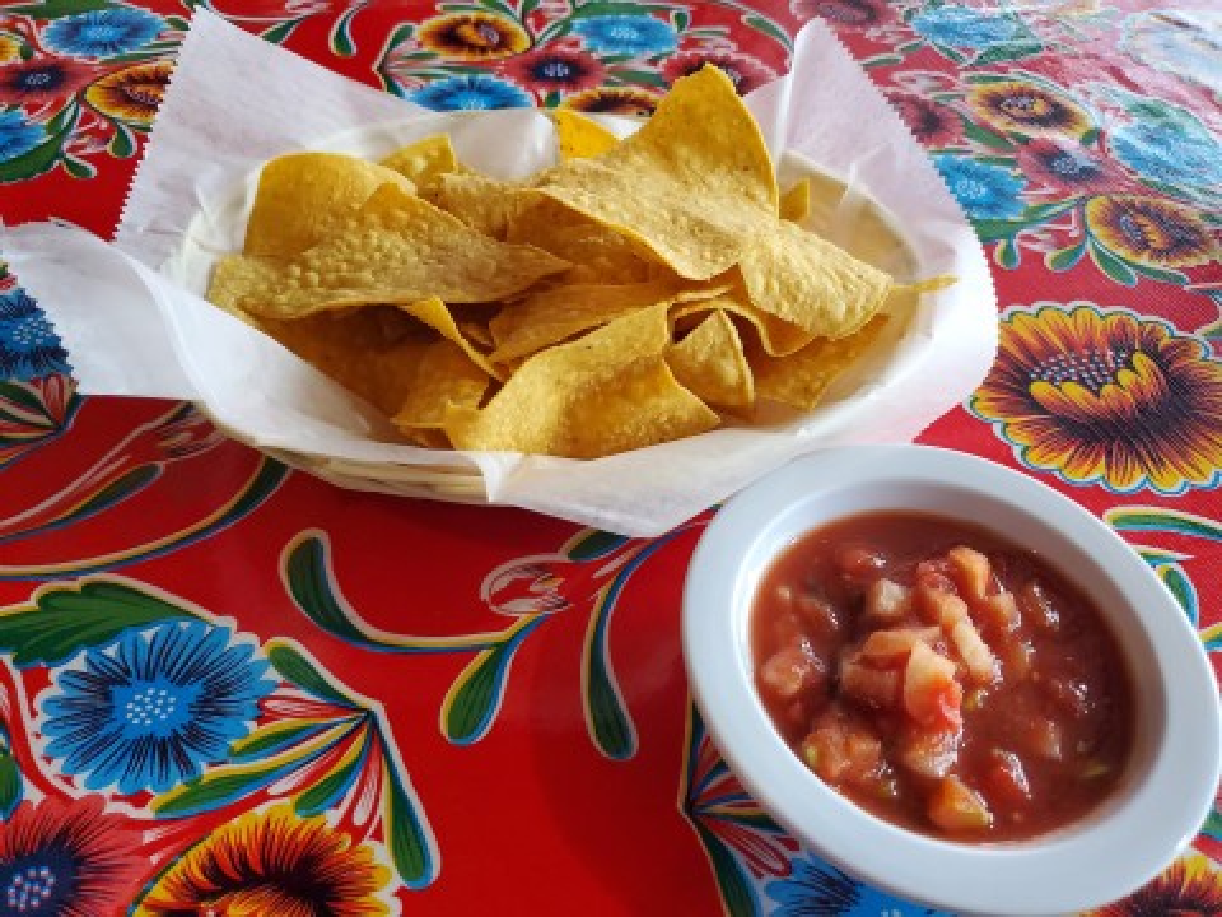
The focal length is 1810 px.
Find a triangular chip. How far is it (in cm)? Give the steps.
Pixel: (385, 263)
Edges: (215, 281), (563, 261)
Size in the image = √((563 - 215)² + (281 - 261)²) = 349 px
Physical size ≈ 9.2 cm
Distance = focal length · physical size / size in the image = 1810 · 9.2 / 349 = 47.7 cm
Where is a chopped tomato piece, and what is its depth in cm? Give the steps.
Pixel: (933, 689)
Edges: (917, 643), (943, 727)
Size in the image = √((943 - 917)² + (727 - 643)²) = 88 px
Physical size ≈ 1.7 cm
Distance = focal length · physical size / size in the image = 1810 · 1.7 / 88 = 35.0 cm
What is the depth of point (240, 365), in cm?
44.2
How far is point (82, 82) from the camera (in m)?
0.611
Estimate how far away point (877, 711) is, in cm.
36.6
